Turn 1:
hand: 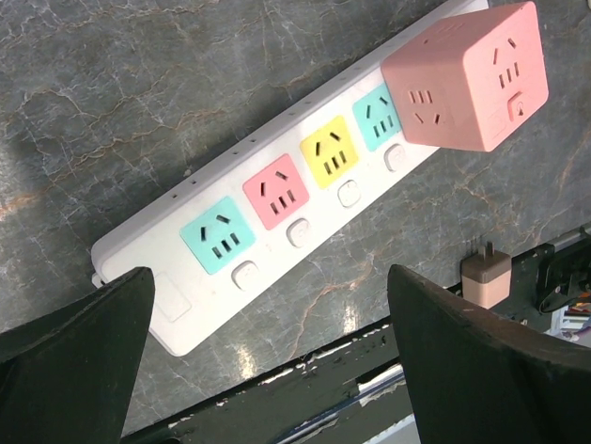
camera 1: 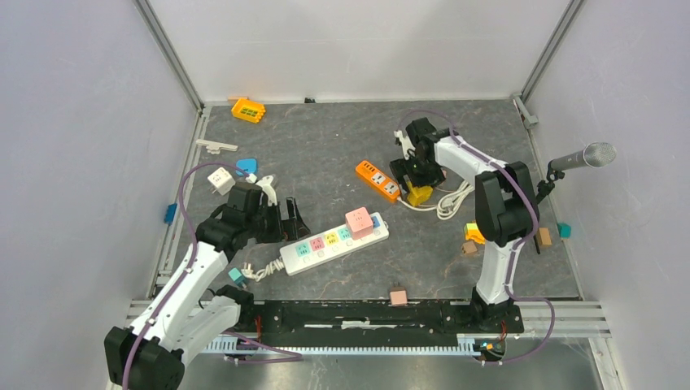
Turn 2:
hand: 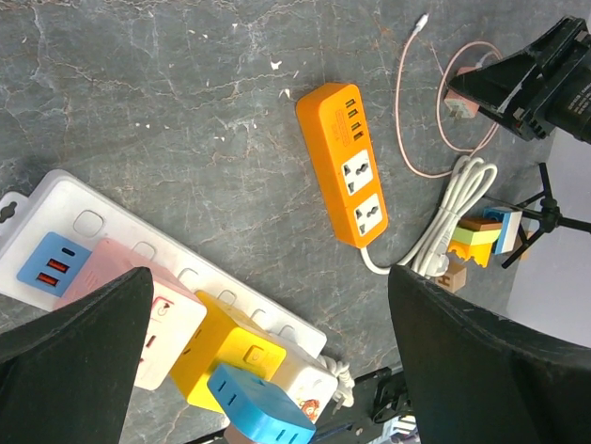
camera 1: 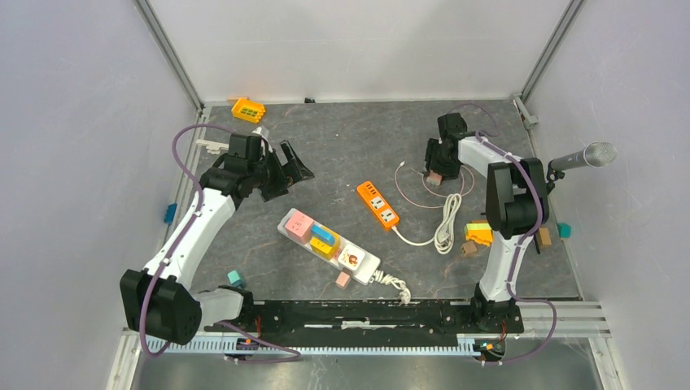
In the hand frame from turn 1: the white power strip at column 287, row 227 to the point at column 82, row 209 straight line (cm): 11.5
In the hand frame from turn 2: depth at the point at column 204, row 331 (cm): 27.4
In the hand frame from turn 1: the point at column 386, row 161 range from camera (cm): 26.9
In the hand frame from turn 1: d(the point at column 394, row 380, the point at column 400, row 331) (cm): 27.4
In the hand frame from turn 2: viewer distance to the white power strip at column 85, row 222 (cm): 24.2
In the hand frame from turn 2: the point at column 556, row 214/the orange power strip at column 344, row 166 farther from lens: point at column 556, row 214
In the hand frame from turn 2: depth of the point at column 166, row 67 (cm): 27.8
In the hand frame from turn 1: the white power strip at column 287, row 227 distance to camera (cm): 24.4
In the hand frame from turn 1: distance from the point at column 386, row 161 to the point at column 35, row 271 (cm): 21.7
